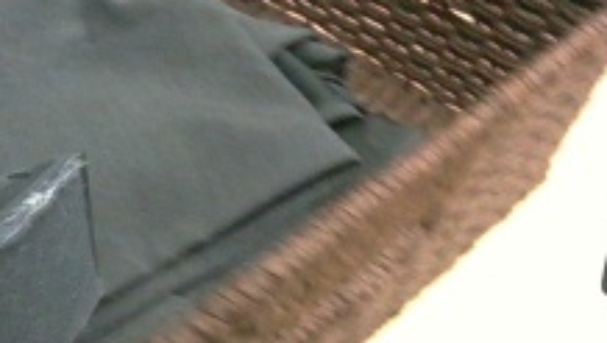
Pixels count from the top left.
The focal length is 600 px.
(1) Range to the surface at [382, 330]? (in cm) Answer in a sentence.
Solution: Its depth is about 24.6 cm.
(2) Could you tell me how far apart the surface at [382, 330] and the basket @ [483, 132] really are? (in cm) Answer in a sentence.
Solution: They're about 10.3 cm apart.
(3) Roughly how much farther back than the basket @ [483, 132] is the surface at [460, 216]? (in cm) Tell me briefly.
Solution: 4.5 cm, approximately.
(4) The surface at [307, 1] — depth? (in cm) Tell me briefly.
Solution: About 39.2 cm from the camera.
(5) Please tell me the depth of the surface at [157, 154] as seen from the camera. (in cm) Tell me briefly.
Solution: About 25.3 cm from the camera.
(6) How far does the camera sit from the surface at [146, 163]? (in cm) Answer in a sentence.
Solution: It's about 25.0 cm away.
